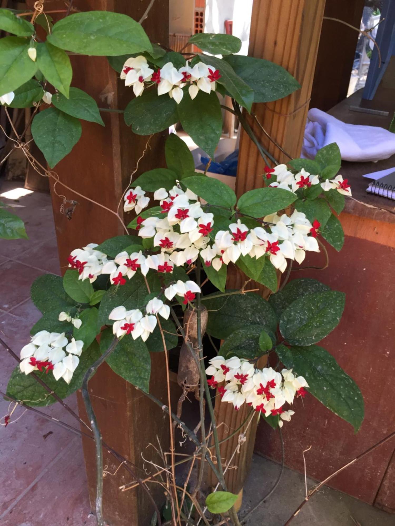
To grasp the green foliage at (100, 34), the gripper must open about 2.0 inches.
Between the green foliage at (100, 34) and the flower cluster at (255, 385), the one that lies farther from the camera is the flower cluster.
